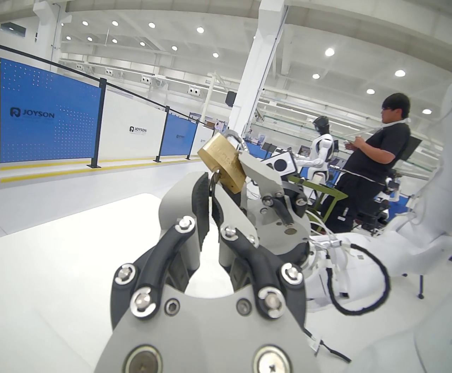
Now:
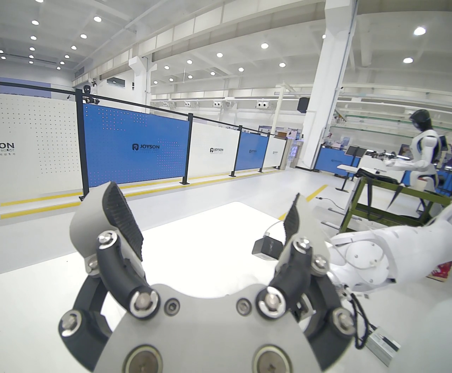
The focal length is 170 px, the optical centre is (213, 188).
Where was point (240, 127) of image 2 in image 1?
[167, 108]
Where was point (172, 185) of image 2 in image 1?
[76, 168]
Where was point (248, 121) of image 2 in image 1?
[179, 105]
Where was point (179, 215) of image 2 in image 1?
[81, 207]
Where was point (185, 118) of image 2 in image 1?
[97, 83]
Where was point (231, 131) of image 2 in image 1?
[158, 112]
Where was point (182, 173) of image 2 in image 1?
[90, 154]
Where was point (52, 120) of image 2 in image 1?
out of view
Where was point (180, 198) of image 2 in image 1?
[87, 184]
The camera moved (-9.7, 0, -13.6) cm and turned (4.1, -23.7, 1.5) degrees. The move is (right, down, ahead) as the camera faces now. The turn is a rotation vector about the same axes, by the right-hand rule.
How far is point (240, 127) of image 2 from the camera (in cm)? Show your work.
In image 1: (167, 108)
Lens distortion: small
With the camera's turn undone = (167, 108) rotated by (-4.1, 23.7, -1.5) degrees = (237, 125)
Parallax in x = 237 − 240 = -3 px, too small to triangulate
Depth by eye ≈ 364.5 cm
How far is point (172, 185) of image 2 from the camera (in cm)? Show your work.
In image 1: (76, 168)
Lens distortion: too large to triangulate
Depth by eye ≈ 267.3 cm
